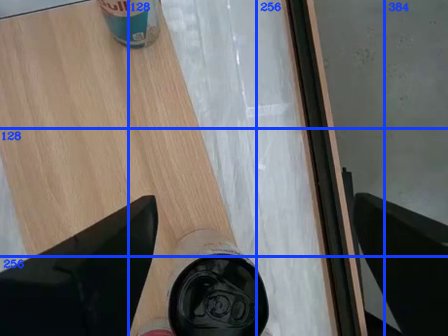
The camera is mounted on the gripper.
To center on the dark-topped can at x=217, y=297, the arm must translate left.
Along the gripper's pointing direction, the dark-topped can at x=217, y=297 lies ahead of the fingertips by 3.2 cm.
